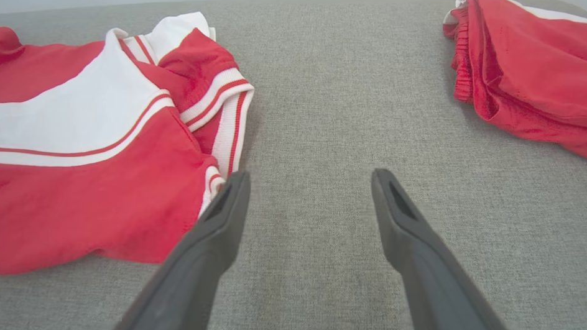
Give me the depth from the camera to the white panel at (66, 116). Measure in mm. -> approximately 246 mm
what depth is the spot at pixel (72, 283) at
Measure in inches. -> approximately 7.2 in
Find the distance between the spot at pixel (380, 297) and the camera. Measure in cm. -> approximately 15.9 cm
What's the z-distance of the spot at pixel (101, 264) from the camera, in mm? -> approximately 185 mm
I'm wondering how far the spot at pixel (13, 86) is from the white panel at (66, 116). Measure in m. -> approximately 0.091 m
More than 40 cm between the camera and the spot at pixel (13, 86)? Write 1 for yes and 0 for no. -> 0
